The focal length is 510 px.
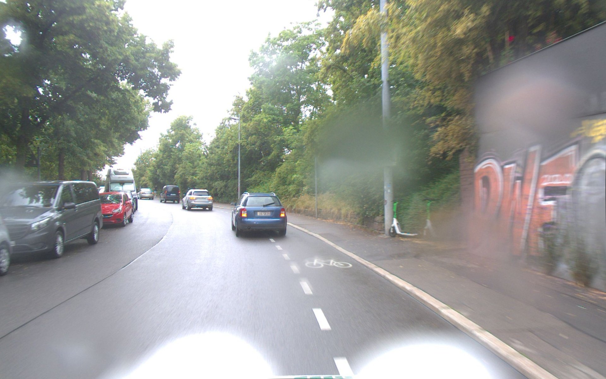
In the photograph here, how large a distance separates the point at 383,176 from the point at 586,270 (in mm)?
9701

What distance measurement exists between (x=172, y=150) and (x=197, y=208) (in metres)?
36.2

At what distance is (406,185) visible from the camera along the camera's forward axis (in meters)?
17.8

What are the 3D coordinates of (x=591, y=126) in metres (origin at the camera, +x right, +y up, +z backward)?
(4.22, 0.86, -7.59)

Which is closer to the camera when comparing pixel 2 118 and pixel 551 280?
pixel 551 280

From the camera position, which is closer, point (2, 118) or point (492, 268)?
point (492, 268)

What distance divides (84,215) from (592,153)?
41.9ft

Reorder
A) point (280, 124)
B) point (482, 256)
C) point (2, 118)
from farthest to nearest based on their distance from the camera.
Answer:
point (280, 124) → point (2, 118) → point (482, 256)

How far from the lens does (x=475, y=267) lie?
358 inches

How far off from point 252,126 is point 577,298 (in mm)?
38882

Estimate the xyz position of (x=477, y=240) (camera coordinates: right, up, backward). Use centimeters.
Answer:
(364, -111, -1093)

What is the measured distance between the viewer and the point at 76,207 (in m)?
13.5

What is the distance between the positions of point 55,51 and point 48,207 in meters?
5.17

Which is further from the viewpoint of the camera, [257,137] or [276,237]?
[257,137]

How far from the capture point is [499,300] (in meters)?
6.59

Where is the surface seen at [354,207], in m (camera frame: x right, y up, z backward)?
(1.91, -0.84, -20.98)

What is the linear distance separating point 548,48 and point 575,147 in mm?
1789

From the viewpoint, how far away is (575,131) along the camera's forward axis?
7919 mm

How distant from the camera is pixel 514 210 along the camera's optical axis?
9.49 meters

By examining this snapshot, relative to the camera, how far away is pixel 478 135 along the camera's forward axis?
448 inches

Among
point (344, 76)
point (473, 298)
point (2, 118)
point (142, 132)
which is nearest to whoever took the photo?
point (473, 298)

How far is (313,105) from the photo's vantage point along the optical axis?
40432mm

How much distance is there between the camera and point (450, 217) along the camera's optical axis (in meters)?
14.2
